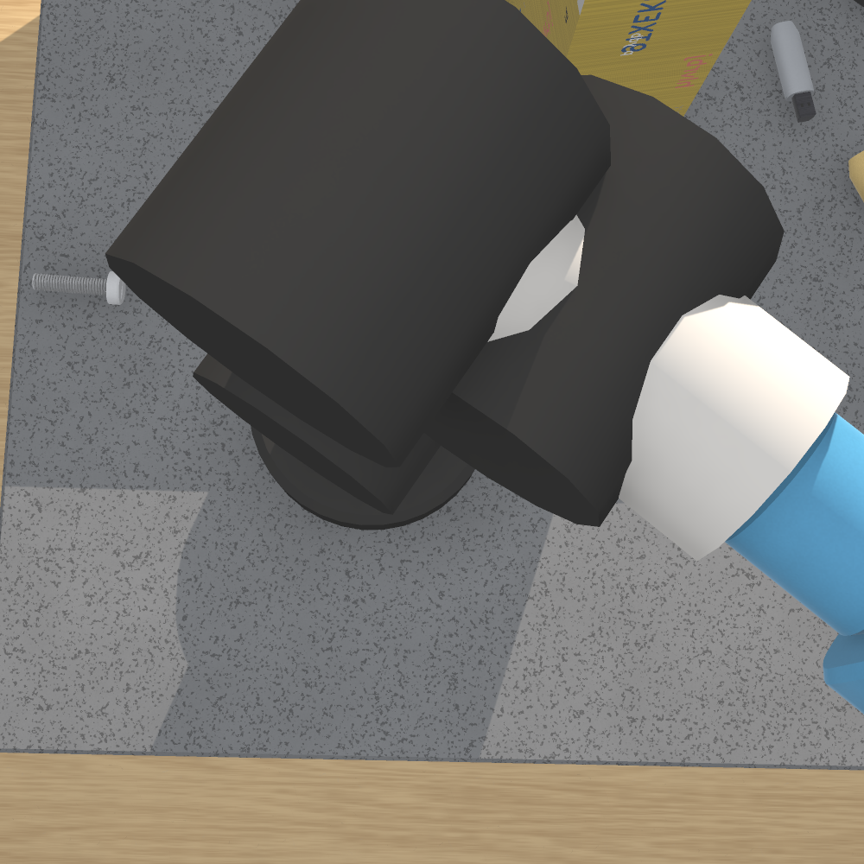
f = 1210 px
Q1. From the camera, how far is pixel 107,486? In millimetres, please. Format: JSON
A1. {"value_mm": 551}

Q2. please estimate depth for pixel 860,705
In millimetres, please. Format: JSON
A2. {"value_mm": 315}

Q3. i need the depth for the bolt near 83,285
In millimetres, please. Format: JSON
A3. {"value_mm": 554}

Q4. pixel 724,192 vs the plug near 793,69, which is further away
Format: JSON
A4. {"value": "plug near 793,69"}

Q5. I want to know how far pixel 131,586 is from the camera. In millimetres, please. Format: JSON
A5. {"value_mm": 544}

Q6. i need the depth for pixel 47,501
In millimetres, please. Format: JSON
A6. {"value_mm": 549}

